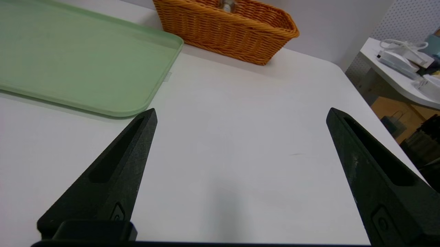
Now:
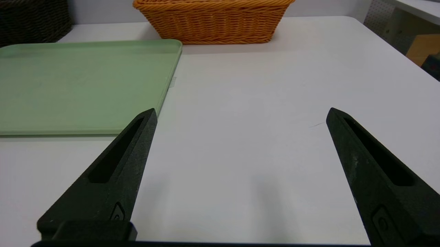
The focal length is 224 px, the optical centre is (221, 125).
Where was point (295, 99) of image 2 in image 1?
[279, 125]
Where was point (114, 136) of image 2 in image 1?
[97, 114]
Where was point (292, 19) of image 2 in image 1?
[288, 51]
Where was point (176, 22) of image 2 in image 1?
[184, 20]
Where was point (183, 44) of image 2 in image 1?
[184, 42]
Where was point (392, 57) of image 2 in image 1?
[364, 110]
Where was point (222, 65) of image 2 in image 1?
[218, 74]
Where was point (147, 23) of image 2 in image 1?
[153, 11]
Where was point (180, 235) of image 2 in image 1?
[152, 231]
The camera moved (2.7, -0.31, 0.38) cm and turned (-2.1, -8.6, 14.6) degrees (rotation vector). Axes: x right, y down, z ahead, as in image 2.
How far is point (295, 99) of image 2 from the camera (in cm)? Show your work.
In image 1: (279, 125)
Lens distortion: small
With the camera's turn undone = (279, 125) rotated by (2.1, 8.6, -14.6) degrees = (313, 97)
Disparity in x = 313 − 295 = 18 px
Pixels from centre = 313 − 221 = 92 px
Depth = (focal length × move right − pixels from centre × move ahead) ÷ disparity = (224 × 2.7 − 92 × 0.38) ÷ 18 = (604.8 − 34.96) ÷ 18 = 569.84 ÷ 18 = 31.7 cm
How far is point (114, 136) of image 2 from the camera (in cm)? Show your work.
In image 1: (97, 114)
Lens distortion: small
With the camera's turn undone = (97, 114) rotated by (2.1, 8.6, -14.6) degrees = (138, 132)
Disparity in x = 138 − 114 = 24 px
Pixels from centre = 138 − 221 = -83 px
Depth = (focal length × move right − pixels from centre × move ahead) ÷ disparity = (224 × 2.7 − (-83) × 0.38) ÷ 24 = (604.8 − (-31.54)) ÷ 24 = 636.34 ÷ 24 = 26.5 cm
